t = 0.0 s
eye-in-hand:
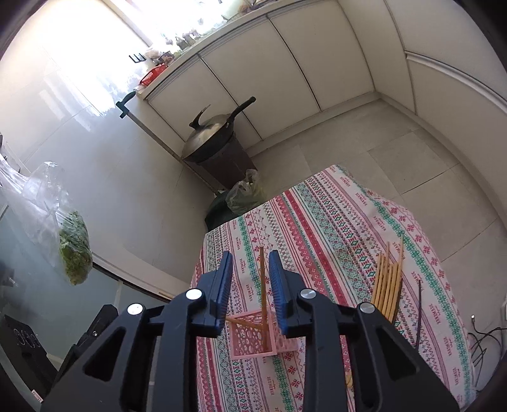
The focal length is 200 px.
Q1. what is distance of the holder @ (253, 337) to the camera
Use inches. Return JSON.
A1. {"result_in": 11.5}

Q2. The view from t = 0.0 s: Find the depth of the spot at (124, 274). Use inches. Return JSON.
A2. {"result_in": 16.2}

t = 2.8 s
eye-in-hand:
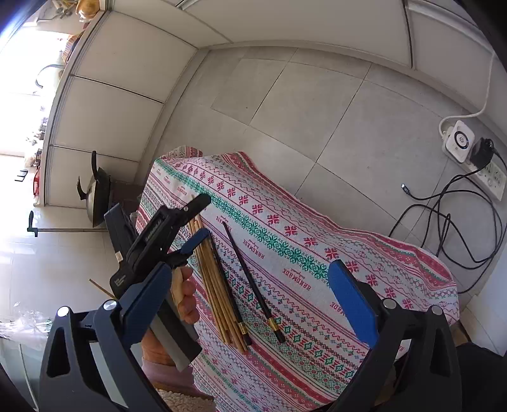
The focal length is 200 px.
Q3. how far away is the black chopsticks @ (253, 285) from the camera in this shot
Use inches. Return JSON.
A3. {"result_in": 10.1}

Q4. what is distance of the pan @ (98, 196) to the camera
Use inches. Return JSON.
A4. {"result_in": 30.1}

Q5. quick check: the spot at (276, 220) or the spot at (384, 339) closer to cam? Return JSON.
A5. {"result": "spot at (384, 339)"}

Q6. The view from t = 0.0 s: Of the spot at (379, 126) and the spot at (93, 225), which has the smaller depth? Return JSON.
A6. {"result": "spot at (93, 225)"}

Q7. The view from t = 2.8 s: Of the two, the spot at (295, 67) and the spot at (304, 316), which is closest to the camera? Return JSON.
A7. {"result": "spot at (304, 316)"}

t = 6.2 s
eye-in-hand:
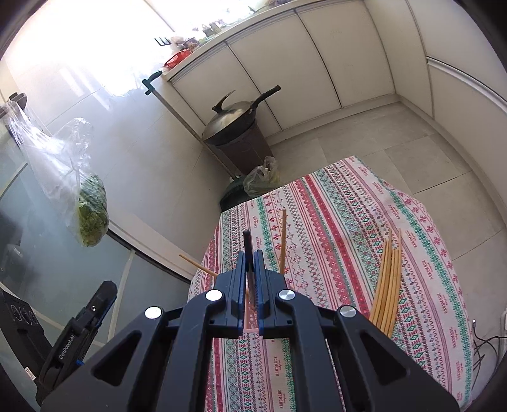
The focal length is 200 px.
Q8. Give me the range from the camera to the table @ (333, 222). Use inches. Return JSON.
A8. {"result_in": 15.5}

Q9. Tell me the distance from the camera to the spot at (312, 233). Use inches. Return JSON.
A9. {"result_in": 16.0}

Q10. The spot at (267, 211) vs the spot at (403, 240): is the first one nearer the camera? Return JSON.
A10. {"result": false}

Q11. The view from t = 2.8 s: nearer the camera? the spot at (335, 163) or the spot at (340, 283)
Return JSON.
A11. {"result": "spot at (340, 283)"}

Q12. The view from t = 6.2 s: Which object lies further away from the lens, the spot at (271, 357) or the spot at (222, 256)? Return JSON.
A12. {"result": "spot at (222, 256)"}

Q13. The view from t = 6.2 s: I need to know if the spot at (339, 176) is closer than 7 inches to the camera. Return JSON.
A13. {"result": false}

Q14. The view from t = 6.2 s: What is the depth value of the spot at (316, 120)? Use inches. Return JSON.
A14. {"result_in": 41.9}

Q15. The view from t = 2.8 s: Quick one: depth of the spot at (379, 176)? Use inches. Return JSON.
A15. {"result_in": 15.0}

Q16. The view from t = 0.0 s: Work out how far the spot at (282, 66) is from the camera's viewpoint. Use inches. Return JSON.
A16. {"result_in": 31.8}

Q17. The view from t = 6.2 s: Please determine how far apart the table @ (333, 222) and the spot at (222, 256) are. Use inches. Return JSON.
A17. {"result_in": 11.8}

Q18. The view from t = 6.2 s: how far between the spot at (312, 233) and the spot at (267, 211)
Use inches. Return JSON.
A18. {"result_in": 6.0}

